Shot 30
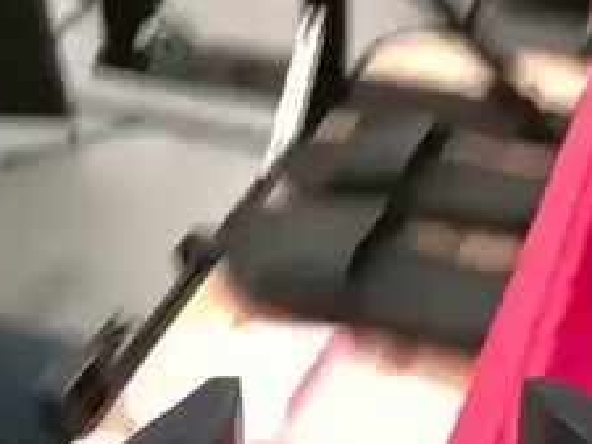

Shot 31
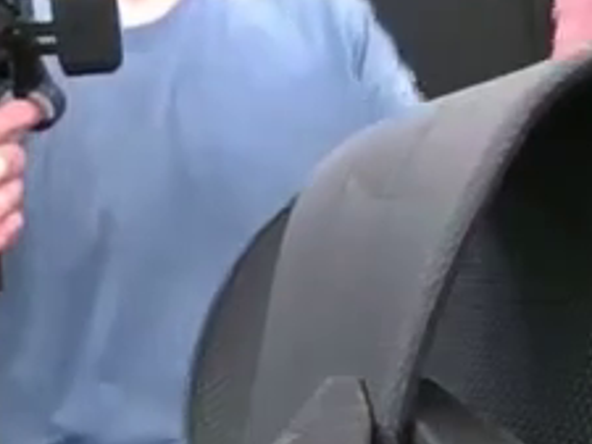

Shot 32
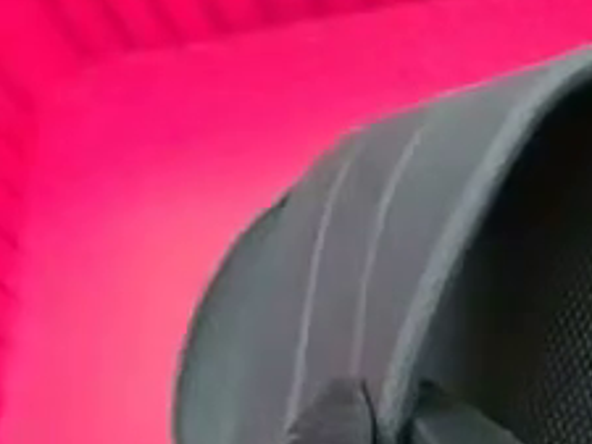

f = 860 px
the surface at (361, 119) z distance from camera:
0.50 metres
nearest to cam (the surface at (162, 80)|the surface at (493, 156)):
The surface at (493, 156)
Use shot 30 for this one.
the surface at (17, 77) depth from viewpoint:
2.27 metres
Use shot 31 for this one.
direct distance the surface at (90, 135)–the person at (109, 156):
0.02 metres
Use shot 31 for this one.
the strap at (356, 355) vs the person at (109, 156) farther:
The person
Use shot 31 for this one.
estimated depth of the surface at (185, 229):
0.65 metres
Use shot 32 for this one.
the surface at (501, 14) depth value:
0.51 metres
